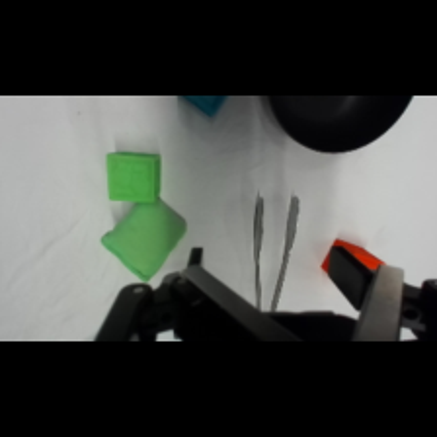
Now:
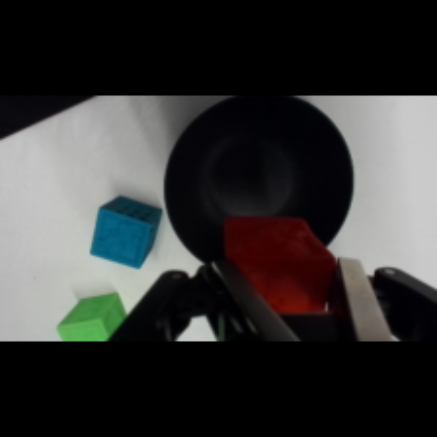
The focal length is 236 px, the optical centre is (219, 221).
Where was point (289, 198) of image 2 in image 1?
[343, 108]
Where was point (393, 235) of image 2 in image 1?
[404, 168]
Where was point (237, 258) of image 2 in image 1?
on the gripper
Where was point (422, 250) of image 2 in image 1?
[419, 188]
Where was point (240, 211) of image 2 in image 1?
[300, 108]
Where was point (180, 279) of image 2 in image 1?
on the gripper
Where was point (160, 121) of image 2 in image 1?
out of view
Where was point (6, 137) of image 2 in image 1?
out of view
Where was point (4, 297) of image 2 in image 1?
[35, 125]
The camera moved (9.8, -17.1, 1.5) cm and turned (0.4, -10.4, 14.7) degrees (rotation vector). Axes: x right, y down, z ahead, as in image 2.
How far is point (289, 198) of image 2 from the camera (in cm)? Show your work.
Match in image 1: (343, 108)
Lens distortion: small
With the camera's turn undone = (343, 108) rotated by (-0.4, 10.4, -14.7) degrees = (365, 61)
Disparity in y = 61 − 198 = -137 px
Pixels from centre = 61 − 221 = -160 px
Depth = (focal length × move down − pixels from centre × move ahead) ÷ disparity = (236 × (-17.1) − (-160) × 1.5) ÷ (-137) = (-4035.6 − (-240)) ÷ (-137) = -3795.6 ÷ (-137) = 27.7 cm
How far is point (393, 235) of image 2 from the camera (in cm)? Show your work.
Match in image 1: (404, 168)
Lens distortion: small
With the camera's turn undone = (404, 168) rotated by (-0.4, 10.4, -14.7) degrees = (460, 101)
Disparity in y = 101 − 235 = -134 px
Pixels from centre = 101 − 221 = -120 px
Depth = (focal length × move down − pixels from centre × move ahead) ÷ disparity = (236 × (-17.1) − (-120) × 1.5) ÷ (-134) = (-4035.6 − (-180)) ÷ (-134) = -3855.6 ÷ (-134) = 28.8 cm
